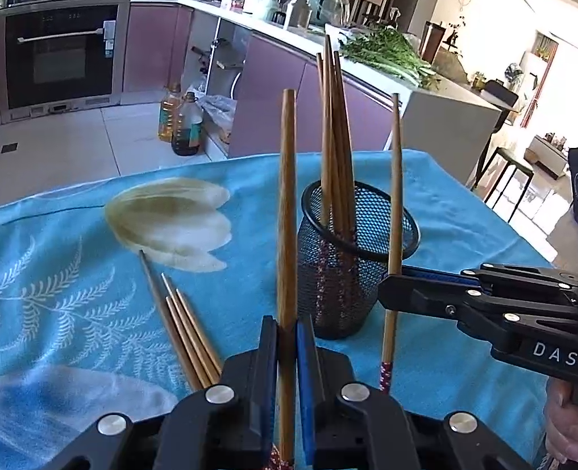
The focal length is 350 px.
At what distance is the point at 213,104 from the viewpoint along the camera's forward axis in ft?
5.504

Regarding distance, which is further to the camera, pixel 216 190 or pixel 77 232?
pixel 216 190

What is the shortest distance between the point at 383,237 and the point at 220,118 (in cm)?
153.8

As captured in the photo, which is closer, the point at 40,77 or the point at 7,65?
the point at 7,65

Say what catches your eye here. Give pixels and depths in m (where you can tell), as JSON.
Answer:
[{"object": "oven", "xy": [65, 51], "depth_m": 1.642}, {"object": "wooden chopstick", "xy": [287, 222]}, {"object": "holder", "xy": [357, 262], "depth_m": 0.220}]

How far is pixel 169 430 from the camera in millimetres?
64

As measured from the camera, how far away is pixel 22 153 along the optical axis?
1493mm

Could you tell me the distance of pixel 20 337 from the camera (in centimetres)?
18.9

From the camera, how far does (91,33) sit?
5.480 ft

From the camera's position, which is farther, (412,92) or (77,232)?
(412,92)

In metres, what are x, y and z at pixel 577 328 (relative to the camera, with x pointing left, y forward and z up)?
(-0.123, 0.107, -0.039)

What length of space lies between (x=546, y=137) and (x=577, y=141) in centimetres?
73.1

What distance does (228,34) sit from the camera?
152.8 cm

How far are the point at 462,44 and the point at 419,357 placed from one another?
5.344m

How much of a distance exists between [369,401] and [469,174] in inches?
53.39

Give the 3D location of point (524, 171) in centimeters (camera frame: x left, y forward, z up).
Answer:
(-160.6, 196.8, 43.3)

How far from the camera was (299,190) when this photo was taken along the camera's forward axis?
41.0 centimetres

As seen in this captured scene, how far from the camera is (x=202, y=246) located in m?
0.314
